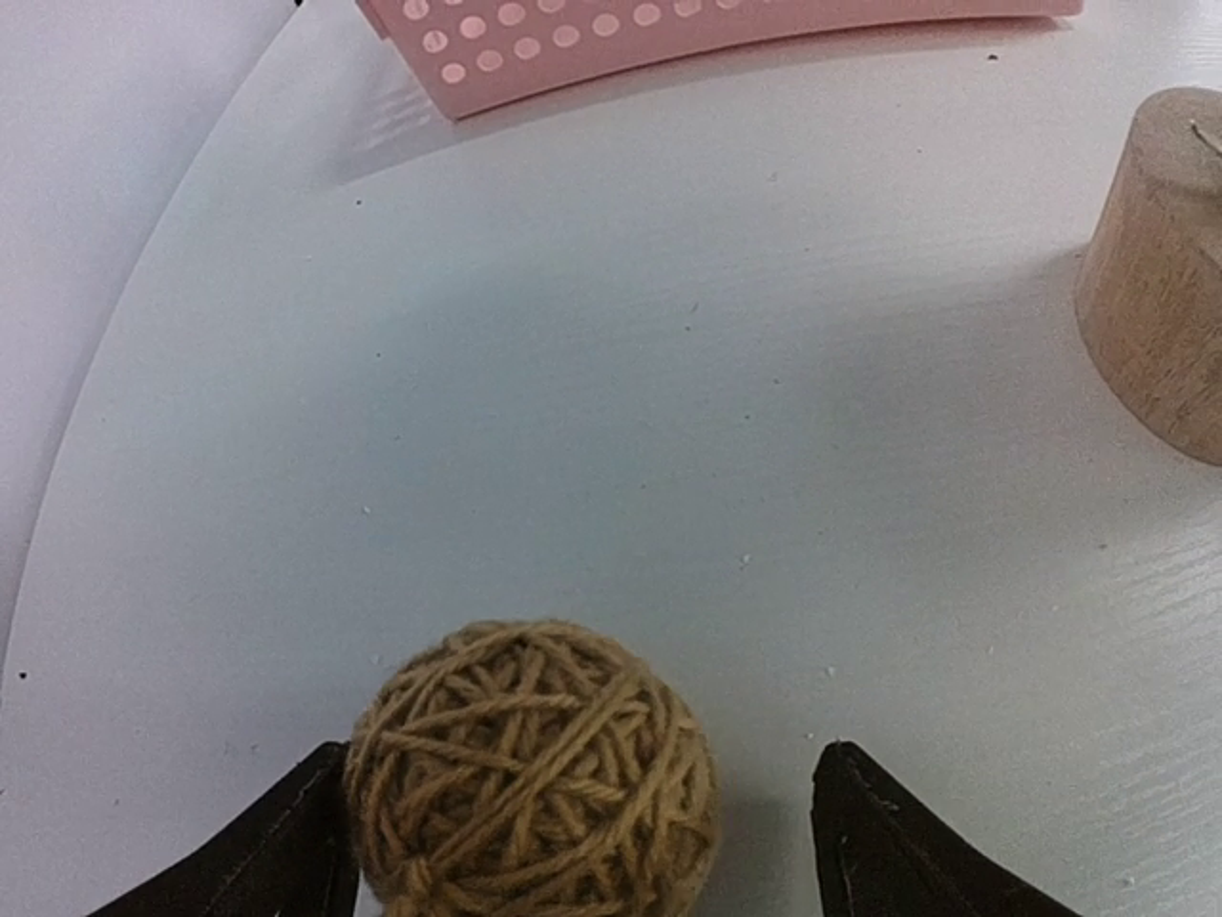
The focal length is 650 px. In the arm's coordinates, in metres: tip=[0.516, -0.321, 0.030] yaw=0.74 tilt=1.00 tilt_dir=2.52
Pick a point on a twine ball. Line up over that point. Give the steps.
Twine ball: pixel (527, 774)
Where the gripper would land: (592, 783)
Gap right in the picture ≈ 0.000 m
Gap up in the picture ≈ 0.000 m
Picture right, in the arm's axes = (cos(yaw), sin(yaw)) = (cos(0.74), sin(0.74)) = (0.738, 0.674)
Picture up, in the arm's axes = (-sin(yaw), cos(yaw)) = (-0.674, 0.738)
Move = gap right × picture right + gap up × picture up = 0.000 × (0.738, 0.674) + 0.000 × (-0.674, 0.738) = (0.000, 0.000) m
Target = tip + move = (0.516, -0.321) + (0.000, 0.000) = (0.516, -0.321) m
Length of the move = √(0.000² + 0.000²) = 0.000 m
Already lined up (within 0.02 m)? 0.000 < 0.02, so yes
